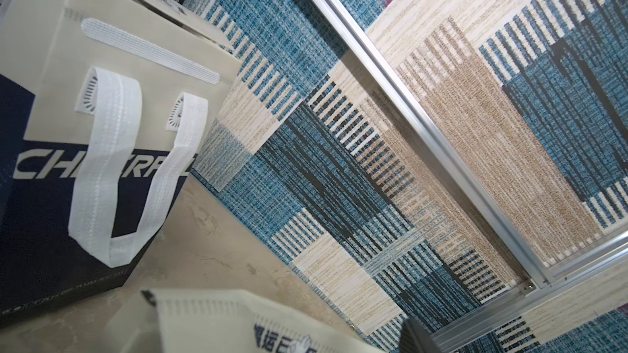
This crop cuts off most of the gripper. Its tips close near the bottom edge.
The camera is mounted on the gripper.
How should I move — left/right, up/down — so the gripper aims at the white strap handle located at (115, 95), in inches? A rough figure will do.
5 inches left, then 2 inches up
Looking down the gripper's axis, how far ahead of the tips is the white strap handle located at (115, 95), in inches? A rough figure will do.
4 inches
